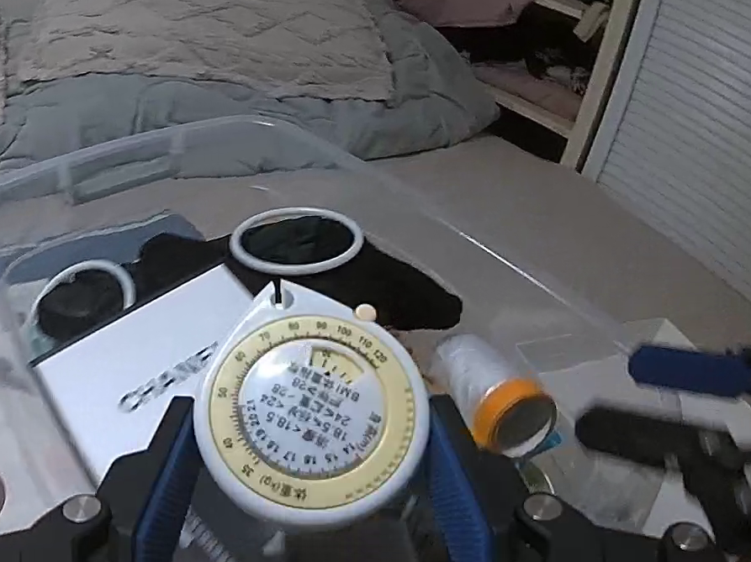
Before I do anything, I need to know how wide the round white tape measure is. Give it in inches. 1.9 inches
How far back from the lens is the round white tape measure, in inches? 4.2 inches
